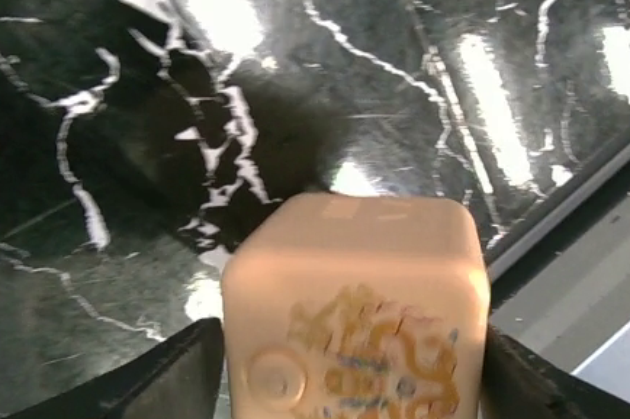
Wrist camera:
### Tell me the distance from the camera to the beige cube plug seen at column 357, row 295. Use millimetres.
116

